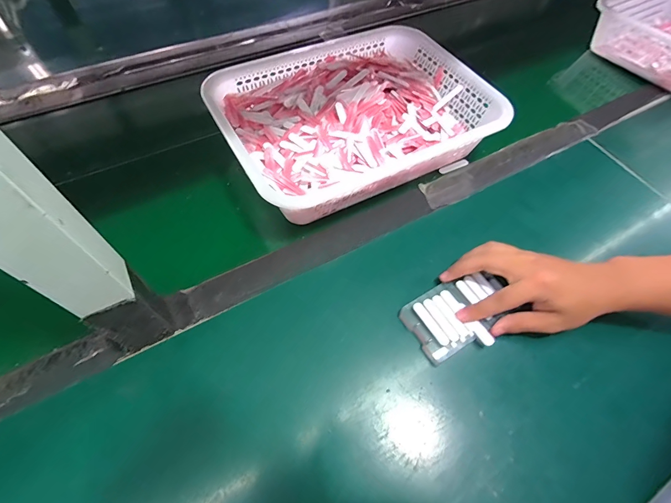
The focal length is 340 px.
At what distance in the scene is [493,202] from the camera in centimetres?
46.7

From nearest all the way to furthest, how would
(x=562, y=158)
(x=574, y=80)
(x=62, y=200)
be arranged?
(x=62, y=200) → (x=562, y=158) → (x=574, y=80)

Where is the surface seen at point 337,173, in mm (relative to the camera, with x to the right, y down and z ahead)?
(3, -97, 425)

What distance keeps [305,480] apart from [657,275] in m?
0.399

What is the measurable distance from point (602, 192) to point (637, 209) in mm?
50

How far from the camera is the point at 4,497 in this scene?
0.286 m

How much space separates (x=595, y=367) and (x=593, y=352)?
1.5cm

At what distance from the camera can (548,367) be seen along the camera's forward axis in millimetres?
356

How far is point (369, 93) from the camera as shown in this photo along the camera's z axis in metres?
0.475

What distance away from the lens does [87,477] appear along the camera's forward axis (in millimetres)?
286

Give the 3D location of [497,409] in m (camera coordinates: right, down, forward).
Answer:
(0.159, 0.155, 0.334)

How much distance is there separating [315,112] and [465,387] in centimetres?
38.5

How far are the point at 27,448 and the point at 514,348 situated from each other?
47.0cm

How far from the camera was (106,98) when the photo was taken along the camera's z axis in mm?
540

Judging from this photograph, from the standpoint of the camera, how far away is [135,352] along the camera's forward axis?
0.341 metres

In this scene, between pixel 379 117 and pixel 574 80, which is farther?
pixel 574 80

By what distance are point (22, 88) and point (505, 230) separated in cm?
76.7

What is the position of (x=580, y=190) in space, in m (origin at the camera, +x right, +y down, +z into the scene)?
(0.360, -0.090, 0.500)

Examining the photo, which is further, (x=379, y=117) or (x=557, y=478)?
(x=379, y=117)

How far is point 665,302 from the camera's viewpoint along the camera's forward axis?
0.340 metres

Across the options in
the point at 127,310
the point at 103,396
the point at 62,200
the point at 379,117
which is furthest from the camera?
the point at 379,117

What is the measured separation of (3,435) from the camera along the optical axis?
0.302 metres

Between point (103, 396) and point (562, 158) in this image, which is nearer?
point (103, 396)
